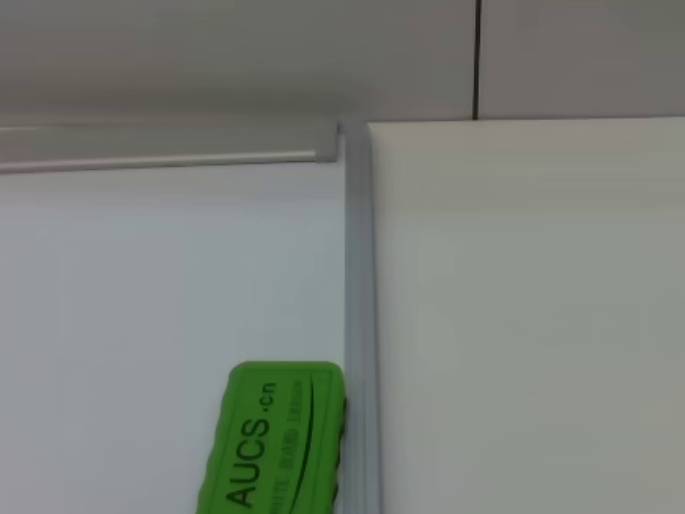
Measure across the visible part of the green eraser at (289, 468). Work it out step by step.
True span ≈ 5.8 cm
Endpoints: (208, 460), (335, 473)
Span in pixels = √((335 - 208)² + (473 - 460)²) = 128 px
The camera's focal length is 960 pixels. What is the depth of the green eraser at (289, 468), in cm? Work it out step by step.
Depth = focal length · true span / span in pixels = 960 · 5.8 / 128 = 43.5 cm
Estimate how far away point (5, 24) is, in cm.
62.4
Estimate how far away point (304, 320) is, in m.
0.53
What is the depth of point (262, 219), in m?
0.59
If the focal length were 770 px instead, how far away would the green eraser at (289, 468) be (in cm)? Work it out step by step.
Depth = focal length · true span / span in pixels = 770 · 5.8 / 128 = 34.9 cm
